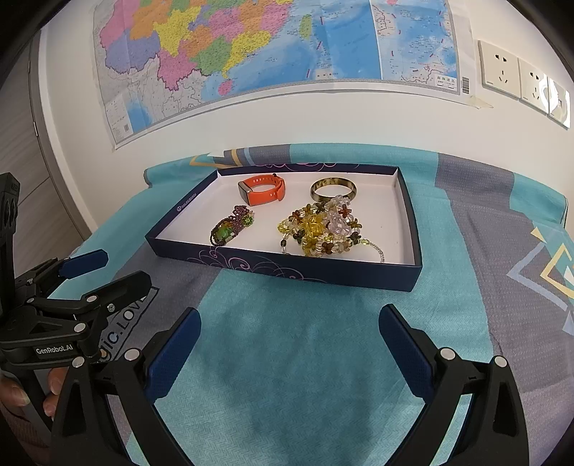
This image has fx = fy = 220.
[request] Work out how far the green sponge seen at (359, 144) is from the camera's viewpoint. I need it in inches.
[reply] I don't see a green sponge.
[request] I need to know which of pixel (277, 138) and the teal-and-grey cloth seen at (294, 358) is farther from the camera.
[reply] Pixel (277, 138) is further away.
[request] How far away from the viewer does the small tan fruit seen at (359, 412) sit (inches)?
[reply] This image doesn't seem to have a small tan fruit in it.
